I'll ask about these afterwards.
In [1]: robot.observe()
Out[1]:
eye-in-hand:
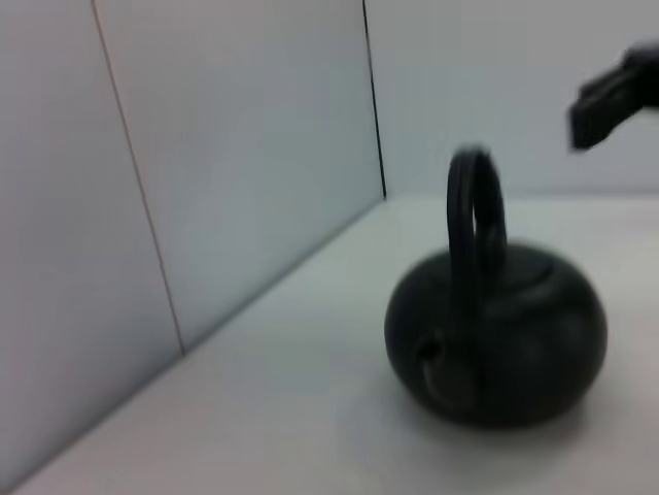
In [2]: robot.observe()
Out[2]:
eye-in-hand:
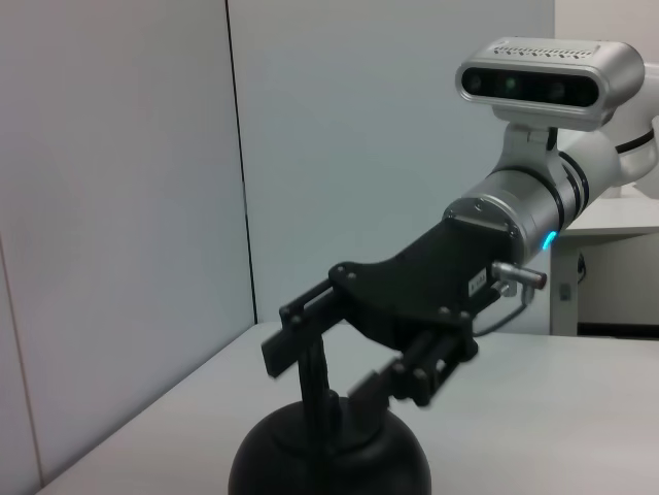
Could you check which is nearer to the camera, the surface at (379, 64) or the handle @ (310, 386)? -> Looking at the surface at (379, 64) and the handle @ (310, 386), the camera sits closer to the handle @ (310, 386).
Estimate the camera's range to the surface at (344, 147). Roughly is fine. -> The surface at (344, 147) has a depth from the camera of 81 centimetres.
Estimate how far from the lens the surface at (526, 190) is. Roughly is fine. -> The estimated depth of the surface at (526, 190) from the camera is 37 centimetres.
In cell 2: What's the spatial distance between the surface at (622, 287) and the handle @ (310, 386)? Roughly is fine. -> The straight-line distance between the surface at (622, 287) and the handle @ (310, 386) is 196 centimetres.
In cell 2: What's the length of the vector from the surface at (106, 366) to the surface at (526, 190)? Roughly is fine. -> Between the surface at (106, 366) and the surface at (526, 190), the distance is 44 centimetres.
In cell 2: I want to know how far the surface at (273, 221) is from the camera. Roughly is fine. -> The estimated depth of the surface at (273, 221) from the camera is 87 centimetres.
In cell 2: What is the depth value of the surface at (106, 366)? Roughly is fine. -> The surface at (106, 366) is at a depth of 61 centimetres.
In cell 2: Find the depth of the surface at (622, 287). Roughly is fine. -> In camera coordinates, the surface at (622, 287) has a depth of 205 centimetres.
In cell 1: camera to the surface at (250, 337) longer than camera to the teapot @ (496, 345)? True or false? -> true
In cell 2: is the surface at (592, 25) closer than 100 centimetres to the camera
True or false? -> false
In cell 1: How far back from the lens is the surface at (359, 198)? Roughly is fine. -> The camera is separated from the surface at (359, 198) by 80 centimetres.
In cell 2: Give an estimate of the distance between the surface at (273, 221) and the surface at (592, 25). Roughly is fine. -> The estimated distance from the surface at (592, 25) to the surface at (273, 221) is 177 centimetres.
